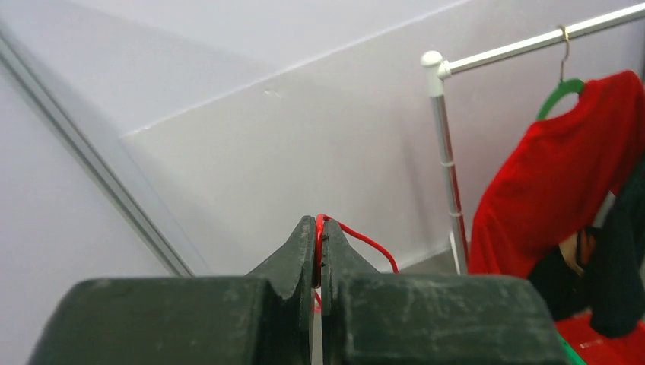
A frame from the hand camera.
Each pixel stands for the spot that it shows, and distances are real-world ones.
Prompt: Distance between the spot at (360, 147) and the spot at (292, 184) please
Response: 17.4cm

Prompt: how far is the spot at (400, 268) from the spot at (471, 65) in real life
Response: 59.4cm

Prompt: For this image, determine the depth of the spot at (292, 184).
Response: 74.1cm

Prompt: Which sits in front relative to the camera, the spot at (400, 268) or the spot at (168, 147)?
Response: the spot at (168, 147)

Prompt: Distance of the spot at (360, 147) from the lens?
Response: 73.3cm

